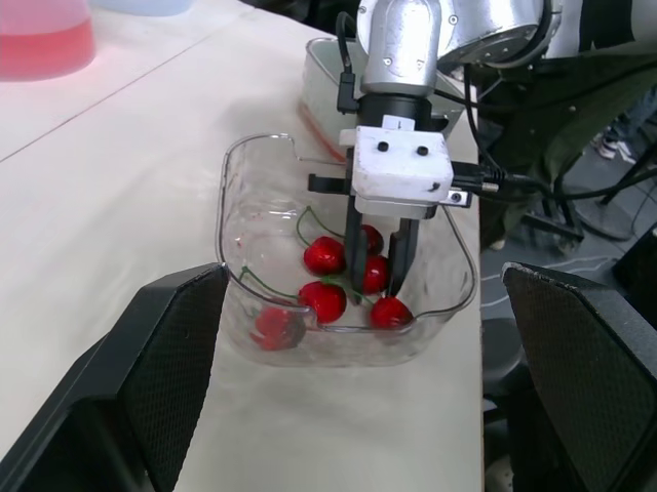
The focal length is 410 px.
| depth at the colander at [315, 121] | 41.6 cm |
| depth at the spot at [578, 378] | 7.3 cm |
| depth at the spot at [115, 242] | 27.9 cm |
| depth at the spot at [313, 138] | 43.2 cm |
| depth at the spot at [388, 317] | 26.1 cm |
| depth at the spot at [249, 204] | 33.6 cm |
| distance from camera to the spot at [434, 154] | 19.8 cm |
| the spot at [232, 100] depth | 44.8 cm |
